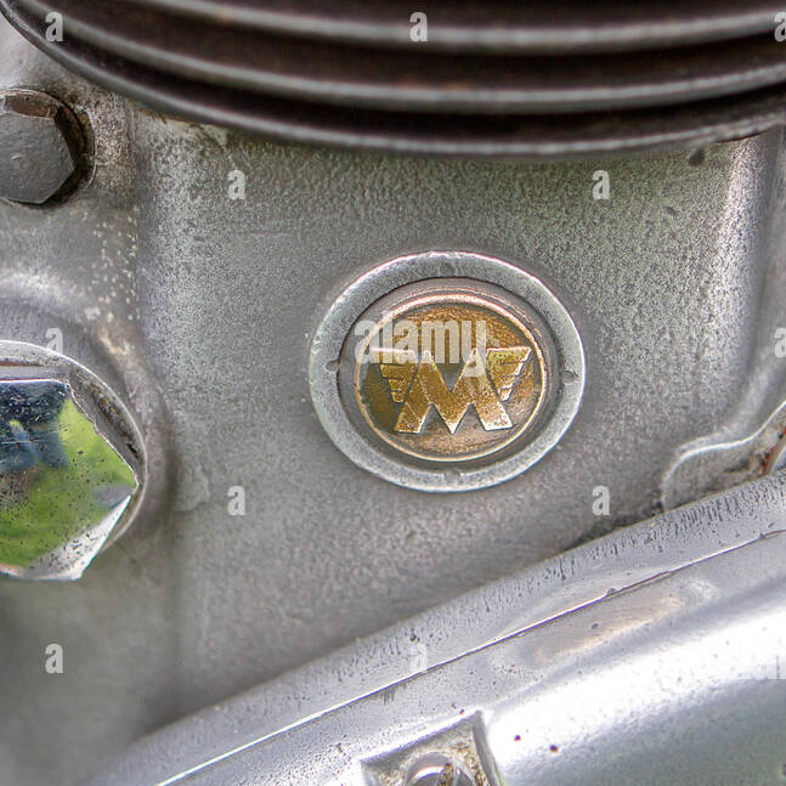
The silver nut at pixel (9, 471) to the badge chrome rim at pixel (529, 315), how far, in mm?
Approx. 68 millimetres.
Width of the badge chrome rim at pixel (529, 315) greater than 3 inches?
No.
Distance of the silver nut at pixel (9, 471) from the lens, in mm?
Approx. 236 millimetres.
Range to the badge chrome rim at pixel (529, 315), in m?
Approx. 0.240 metres.
